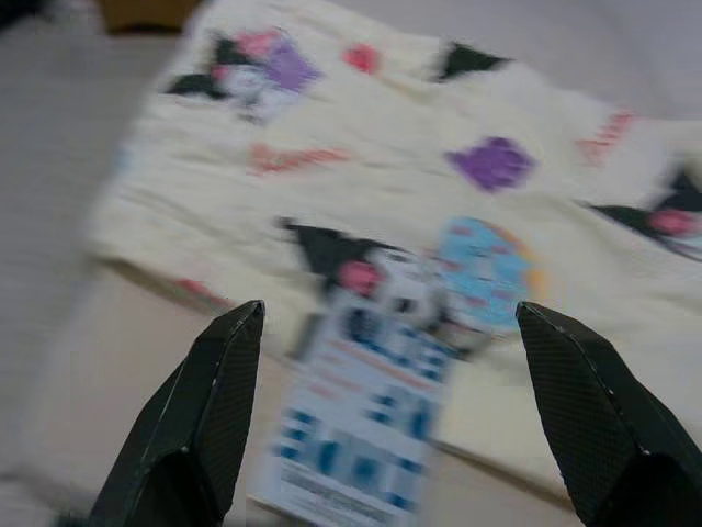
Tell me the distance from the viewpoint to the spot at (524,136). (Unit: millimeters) Around 638 mm.
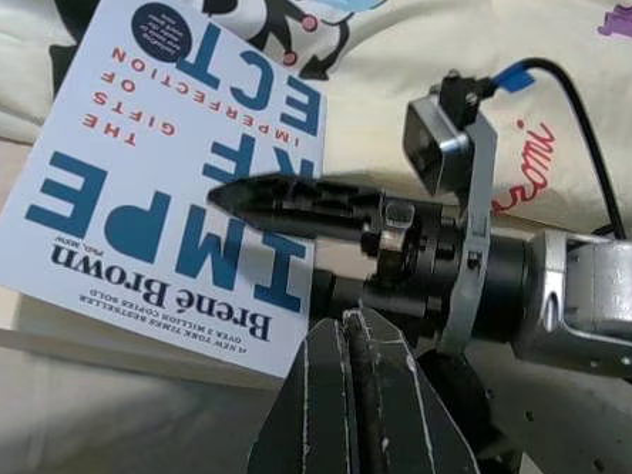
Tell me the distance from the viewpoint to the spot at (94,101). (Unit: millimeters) Around 265 mm.
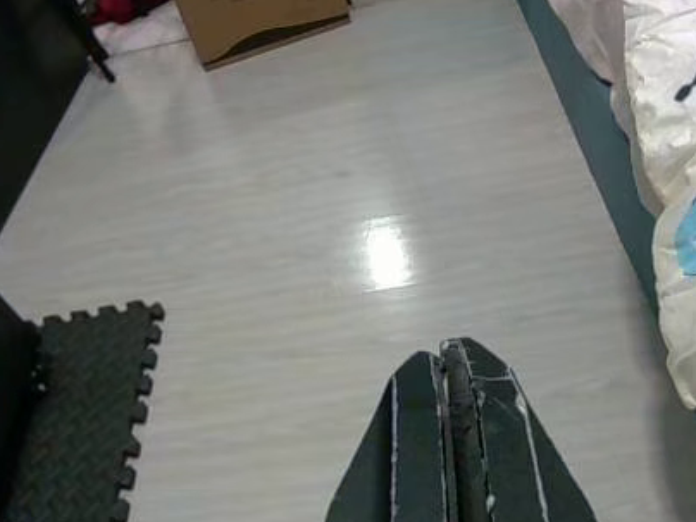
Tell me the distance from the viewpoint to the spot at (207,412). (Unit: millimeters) Around 1039 mm.
